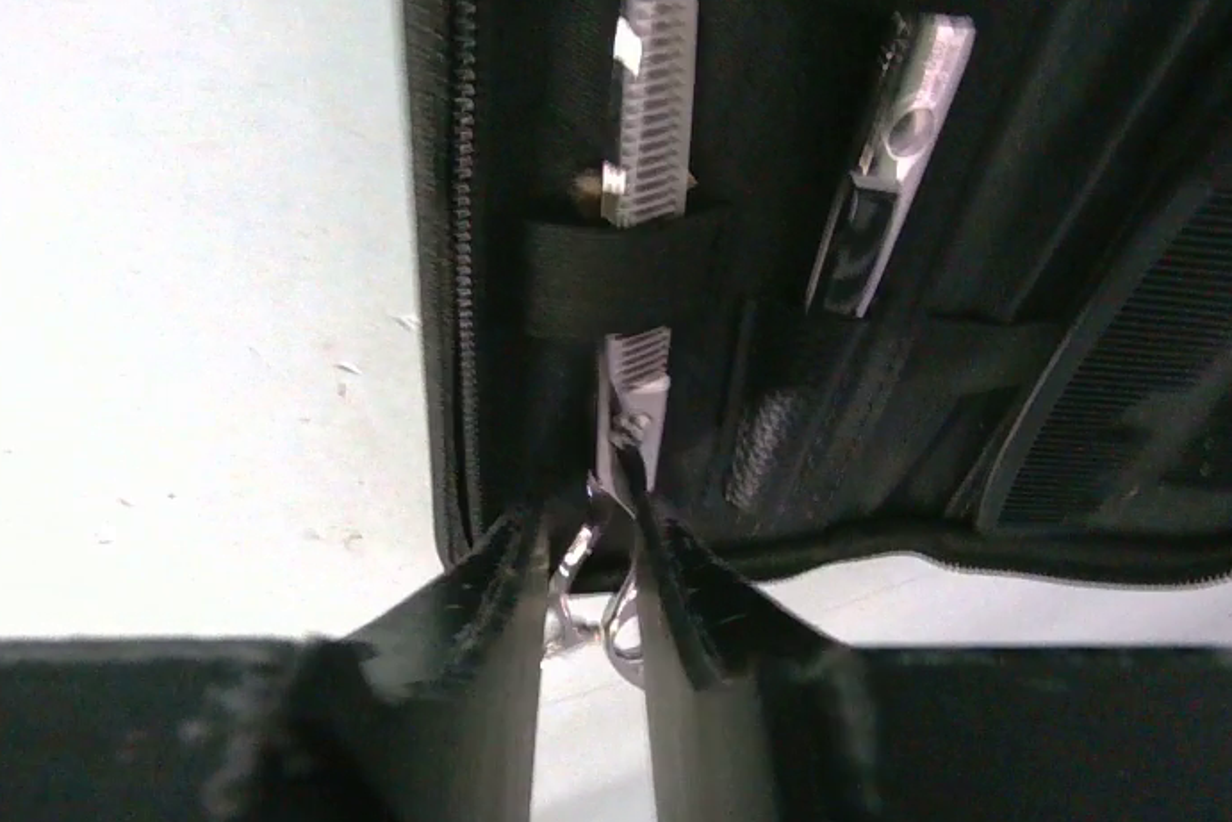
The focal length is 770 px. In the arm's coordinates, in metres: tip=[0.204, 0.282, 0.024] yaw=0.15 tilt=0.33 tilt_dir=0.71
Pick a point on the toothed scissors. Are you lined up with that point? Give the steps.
Toothed scissors: pixel (646, 118)
Spot straight below the gripper: (590, 503)
Offset right in the picture ≈ 0.006 m
Offset up in the picture ≈ 0.075 m
Picture right, in the arm's axes = (cos(yaw), sin(yaw)) = (cos(0.15), sin(0.15)) = (0.989, 0.149)
Picture up, in the arm's axes = (-sin(yaw), cos(yaw)) = (-0.149, 0.989)
Move = offset right × picture right + offset up × picture up = 0.006 × (0.989, 0.149) + 0.075 × (-0.149, 0.989) = (-0.005, 0.075) m
Target = tip + move = (0.204, 0.282) + (-0.005, 0.075) = (0.199, 0.357) m
Distance to move = √((-0.005)² + 0.075²) = 0.075 m
Lined up (within 0.02 m)? 0.075 ≥ 0.02, so no
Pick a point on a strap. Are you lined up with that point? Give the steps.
Strap: pixel (616, 254)
Spot straight below the gripper: (590, 503)
Offset right in the picture ≈ 0.002 m
Offset up in the picture ≈ 0.056 m
Picture right, in the arm's axes = (cos(yaw), sin(yaw)) = (cos(0.15), sin(0.15)) = (0.989, 0.149)
Picture up, in the arm's axes = (-sin(yaw), cos(yaw)) = (-0.149, 0.989)
Move = offset right × picture right + offset up × picture up = 0.002 × (0.989, 0.149) + 0.056 × (-0.149, 0.989) = (-0.006, 0.056) m
Target = tip + move = (0.204, 0.282) + (-0.006, 0.056) = (0.198, 0.338) m
Distance to move = √((-0.006)² + 0.056²) = 0.056 m
Lined up (within 0.02 m)? 0.056 ≥ 0.02, so no
